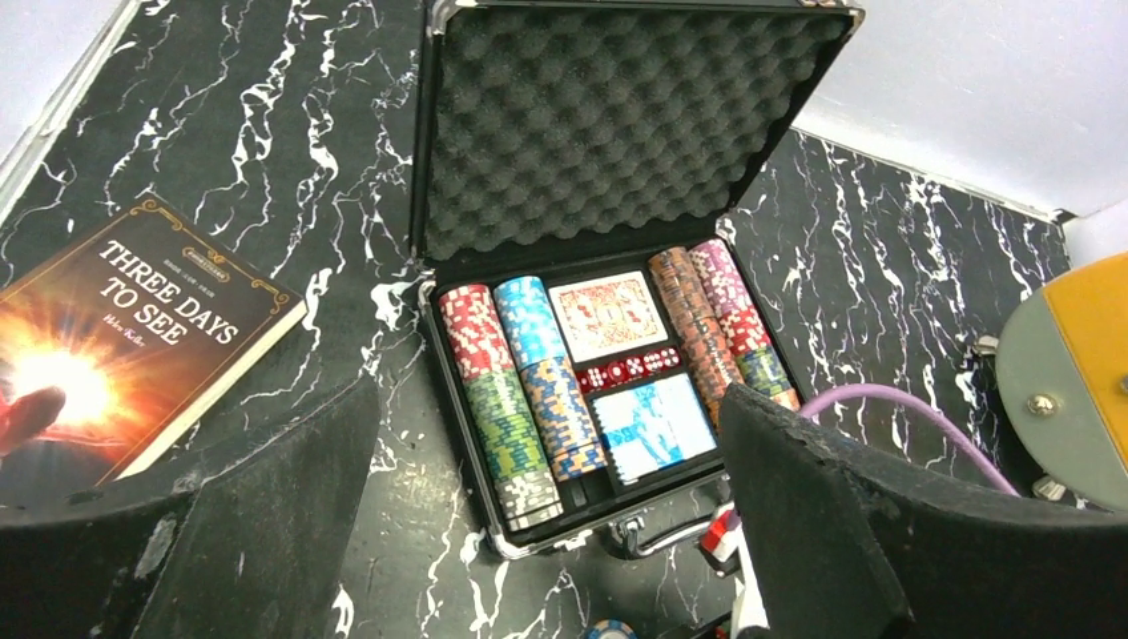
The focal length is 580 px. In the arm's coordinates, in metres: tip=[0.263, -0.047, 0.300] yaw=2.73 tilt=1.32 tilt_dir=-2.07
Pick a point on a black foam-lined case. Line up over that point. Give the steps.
Black foam-lined case: pixel (608, 109)
Going straight down, the gripper lands at: (415, 514)
Gap right in the image ≈ 0.083 m
Gap up in the image ≈ 0.242 m
Image right, in the arm's axes = (cos(yaw), sin(yaw)) = (cos(2.73), sin(2.73)) = (-0.916, 0.400)
Image up, in the arm's axes = (-sin(yaw), cos(yaw)) = (-0.400, -0.916)
Move = gap right × image right + gap up × image up = 0.083 × (-0.916, 0.400) + 0.242 × (-0.400, -0.916) = (-0.173, -0.188) m
Goal = tip + move = (0.263, -0.047) + (-0.173, -0.188) = (0.090, -0.235) m
Length of the move = √((-0.173)² + (-0.188)²) = 0.255 m
Lined up already (within 0.02 m)? 0.255 ≥ 0.02, so no
